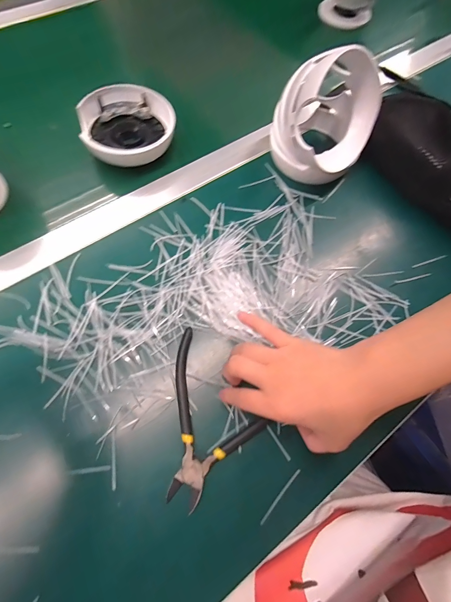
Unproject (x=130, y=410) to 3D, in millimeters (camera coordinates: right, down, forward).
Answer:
(-89, 102, 281)

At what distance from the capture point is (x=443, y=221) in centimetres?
38.9

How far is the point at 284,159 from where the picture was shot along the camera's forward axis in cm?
38.4

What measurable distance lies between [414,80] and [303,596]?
710 millimetres

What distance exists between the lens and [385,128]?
377 millimetres

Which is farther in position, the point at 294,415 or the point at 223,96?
the point at 223,96

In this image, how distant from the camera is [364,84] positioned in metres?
0.344

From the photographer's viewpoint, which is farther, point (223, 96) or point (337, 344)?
point (223, 96)

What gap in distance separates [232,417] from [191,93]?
675mm

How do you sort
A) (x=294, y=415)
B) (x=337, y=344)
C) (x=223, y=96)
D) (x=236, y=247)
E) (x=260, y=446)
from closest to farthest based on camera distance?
(x=294, y=415)
(x=260, y=446)
(x=337, y=344)
(x=236, y=247)
(x=223, y=96)

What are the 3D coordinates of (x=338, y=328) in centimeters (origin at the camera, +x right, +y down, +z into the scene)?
(12.2, 3.0, 32.3)

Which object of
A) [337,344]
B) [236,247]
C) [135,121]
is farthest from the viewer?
[135,121]

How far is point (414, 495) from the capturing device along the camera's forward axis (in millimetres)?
329

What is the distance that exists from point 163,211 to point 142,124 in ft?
0.453

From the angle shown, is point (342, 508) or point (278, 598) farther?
point (342, 508)

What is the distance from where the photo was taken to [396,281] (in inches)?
13.70

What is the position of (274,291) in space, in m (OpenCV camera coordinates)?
(0.055, -0.011, 0.335)

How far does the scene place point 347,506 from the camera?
33.2 centimetres

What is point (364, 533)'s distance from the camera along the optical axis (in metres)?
0.301

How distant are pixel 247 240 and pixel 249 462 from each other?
0.766 ft

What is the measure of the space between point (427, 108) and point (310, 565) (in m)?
0.517

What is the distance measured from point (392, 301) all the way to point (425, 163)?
176 mm

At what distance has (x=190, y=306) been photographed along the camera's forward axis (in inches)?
12.60
